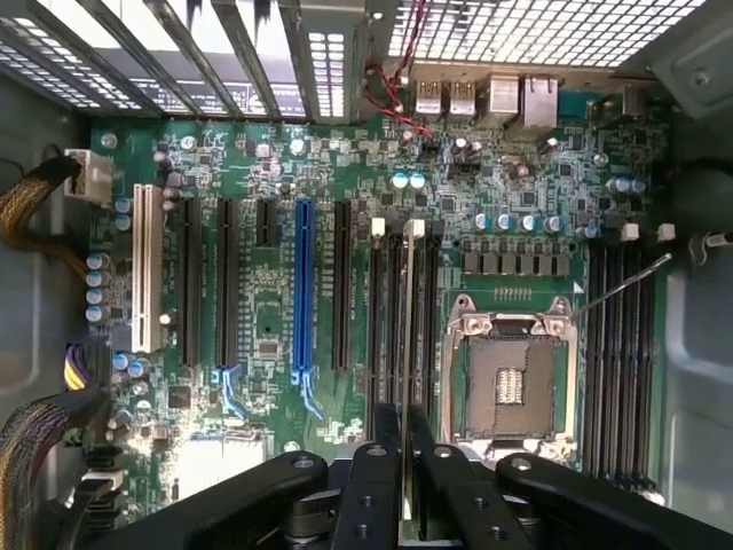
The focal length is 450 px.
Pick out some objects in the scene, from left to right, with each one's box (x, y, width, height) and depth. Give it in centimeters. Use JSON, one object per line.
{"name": "braided cable bundle", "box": [0, 386, 107, 164], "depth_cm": 16.5}
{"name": "braided cable bundle", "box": [0, 156, 87, 124], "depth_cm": 17.2}
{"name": "green computer motherboard", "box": [92, 92, 575, 428], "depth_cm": 24.6}
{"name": "white expansion slot", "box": [132, 184, 31, 169], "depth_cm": 22.7}
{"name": "black expansion slot", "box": [176, 197, 27, 170], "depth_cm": 23.5}
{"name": "black expansion slot", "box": [215, 198, 24, 168], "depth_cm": 23.5}
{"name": "black expansion slot", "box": [255, 198, 23, 49], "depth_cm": 23.8}
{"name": "blue expansion slot", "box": [291, 198, 32, 220], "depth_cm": 23.7}
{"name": "black expansion slot", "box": [332, 201, 21, 169], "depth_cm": 24.2}
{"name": "red wire", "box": [364, 0, 67, 136], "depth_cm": 22.1}
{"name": "black expansion slot", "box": [365, 238, 19, 202], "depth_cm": 24.7}
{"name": "black memory slot", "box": [385, 233, 18, 170], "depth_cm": 24.0}
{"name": "black memory slot", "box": [407, 238, 18, 166], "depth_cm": 24.6}
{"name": "black memory slot", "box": [421, 235, 20, 183], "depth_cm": 23.6}
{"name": "black expansion slot", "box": [582, 242, 24, 235], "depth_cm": 25.3}
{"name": "black memory slot", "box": [601, 246, 21, 234], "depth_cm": 25.0}
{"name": "black memory slot", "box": [618, 243, 22, 245], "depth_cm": 25.0}
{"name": "black memory slot", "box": [635, 276, 20, 205], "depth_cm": 25.1}

